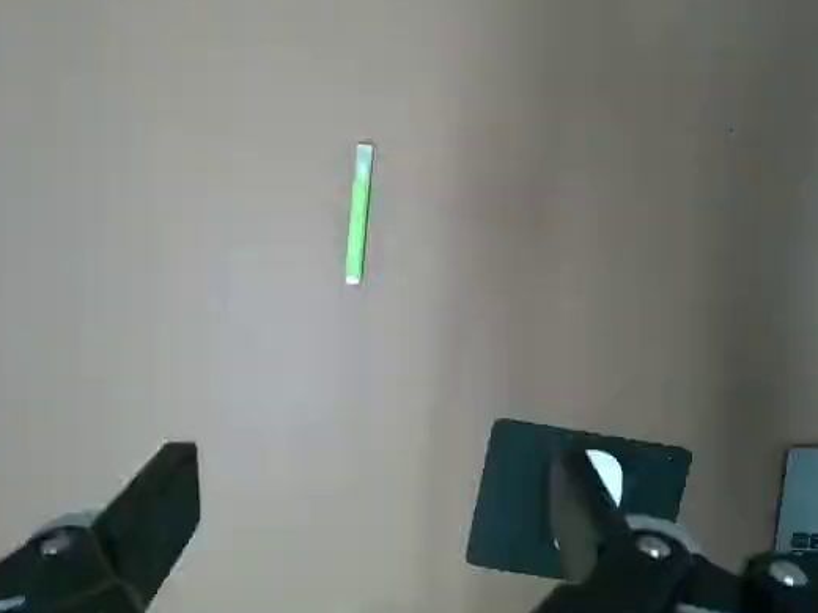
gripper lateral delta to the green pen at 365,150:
Left by 4.3 cm
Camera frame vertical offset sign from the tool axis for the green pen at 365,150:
Up
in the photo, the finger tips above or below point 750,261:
Below
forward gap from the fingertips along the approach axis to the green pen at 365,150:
43.7 cm
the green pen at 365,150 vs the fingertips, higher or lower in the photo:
Higher
